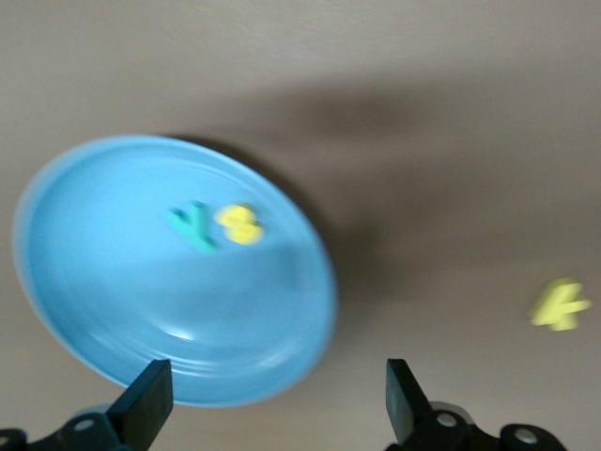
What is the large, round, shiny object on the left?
A blue plate
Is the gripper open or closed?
The gripper is open.
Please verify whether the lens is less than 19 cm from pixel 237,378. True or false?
False
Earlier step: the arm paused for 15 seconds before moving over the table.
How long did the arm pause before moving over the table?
15 seconds
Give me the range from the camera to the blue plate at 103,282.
24.4 cm
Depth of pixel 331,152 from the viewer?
20.7 cm
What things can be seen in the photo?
A plate, three small letter or number shapes, and gripper fingers
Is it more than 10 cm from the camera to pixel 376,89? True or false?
True
